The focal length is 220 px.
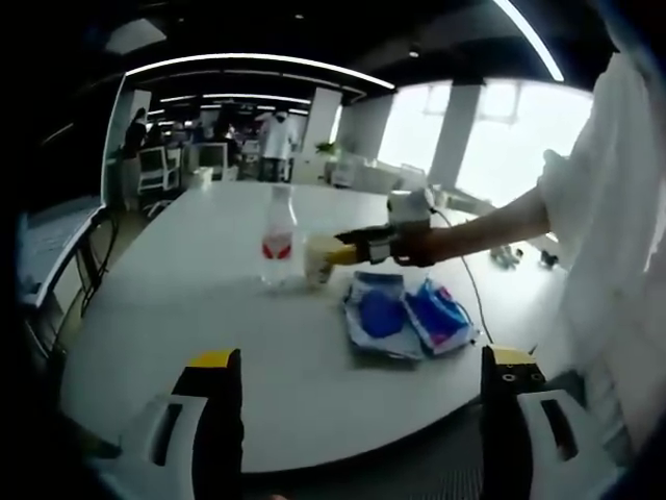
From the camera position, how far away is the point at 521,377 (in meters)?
0.065

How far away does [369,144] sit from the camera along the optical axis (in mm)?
4570

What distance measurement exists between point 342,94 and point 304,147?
1809 mm

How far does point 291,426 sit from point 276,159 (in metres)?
2.942

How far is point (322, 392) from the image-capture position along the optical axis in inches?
8.78

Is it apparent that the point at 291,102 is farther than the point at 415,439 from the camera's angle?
Yes

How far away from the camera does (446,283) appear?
1.728 feet

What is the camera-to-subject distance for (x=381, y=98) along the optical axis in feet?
13.519

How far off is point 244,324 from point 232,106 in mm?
3576

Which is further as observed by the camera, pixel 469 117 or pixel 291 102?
pixel 291 102

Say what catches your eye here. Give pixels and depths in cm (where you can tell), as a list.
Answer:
- table [187, 302]: 27.3 cm
- cable [477, 294]
- clear bottle [277, 238]
- white paper cup [316, 259]: 36.3 cm

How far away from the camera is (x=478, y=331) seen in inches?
14.47

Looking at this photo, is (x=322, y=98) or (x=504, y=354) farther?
(x=322, y=98)

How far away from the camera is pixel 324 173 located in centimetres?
324.8

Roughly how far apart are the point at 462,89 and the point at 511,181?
5.611ft

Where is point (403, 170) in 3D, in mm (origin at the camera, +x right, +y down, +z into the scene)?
(551, -996, 2355)

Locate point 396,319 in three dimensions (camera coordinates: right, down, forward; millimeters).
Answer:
(70, 103, 354)

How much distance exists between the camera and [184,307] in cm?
26.3
